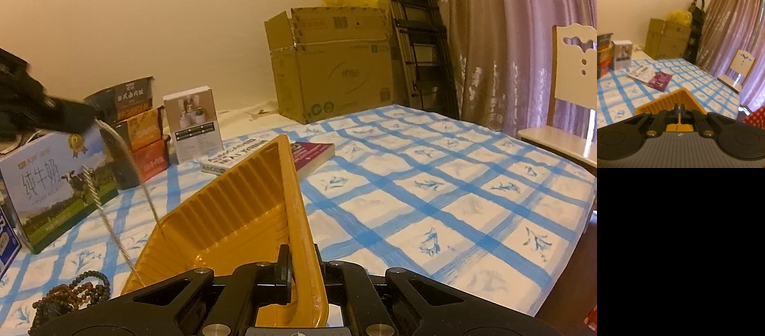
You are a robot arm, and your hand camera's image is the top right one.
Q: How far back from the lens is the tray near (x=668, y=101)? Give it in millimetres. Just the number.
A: 361
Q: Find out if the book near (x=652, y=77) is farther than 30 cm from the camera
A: Yes.
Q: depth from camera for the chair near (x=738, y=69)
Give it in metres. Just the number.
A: 1.387
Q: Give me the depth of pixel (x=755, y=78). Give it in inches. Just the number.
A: 50.9
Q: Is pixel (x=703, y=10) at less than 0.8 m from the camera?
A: No.
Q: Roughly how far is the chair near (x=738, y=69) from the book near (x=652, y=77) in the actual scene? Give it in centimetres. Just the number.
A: 141.1
